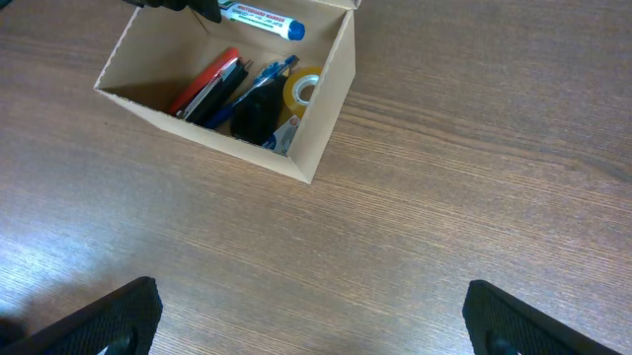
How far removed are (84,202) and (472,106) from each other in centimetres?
44.5

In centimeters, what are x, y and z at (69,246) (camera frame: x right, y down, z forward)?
(-27.7, 8.0, 36.1)

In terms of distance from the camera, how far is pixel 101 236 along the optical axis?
14.11 inches

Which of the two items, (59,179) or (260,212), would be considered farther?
(59,179)

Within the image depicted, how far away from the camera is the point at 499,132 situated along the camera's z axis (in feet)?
1.045

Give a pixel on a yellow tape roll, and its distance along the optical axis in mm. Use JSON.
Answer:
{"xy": [303, 89], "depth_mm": 348}

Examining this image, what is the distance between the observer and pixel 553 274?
11.22 inches

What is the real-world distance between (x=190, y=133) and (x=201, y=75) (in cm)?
8.4

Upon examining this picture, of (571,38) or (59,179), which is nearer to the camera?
(571,38)

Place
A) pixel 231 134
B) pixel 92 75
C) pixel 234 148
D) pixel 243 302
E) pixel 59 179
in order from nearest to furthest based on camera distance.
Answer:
pixel 234 148
pixel 243 302
pixel 231 134
pixel 59 179
pixel 92 75

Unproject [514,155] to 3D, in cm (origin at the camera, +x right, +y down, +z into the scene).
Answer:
(19.8, -2.1, 31.2)

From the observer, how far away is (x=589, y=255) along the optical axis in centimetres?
28.4

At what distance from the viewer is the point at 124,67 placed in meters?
0.293

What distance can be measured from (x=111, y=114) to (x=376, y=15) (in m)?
0.340

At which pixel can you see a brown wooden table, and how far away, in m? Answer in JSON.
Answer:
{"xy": [445, 206], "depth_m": 0.311}

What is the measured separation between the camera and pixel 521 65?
0.330 m

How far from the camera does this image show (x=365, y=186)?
326 millimetres

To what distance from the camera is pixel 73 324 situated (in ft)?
0.210

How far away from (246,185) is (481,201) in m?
0.237
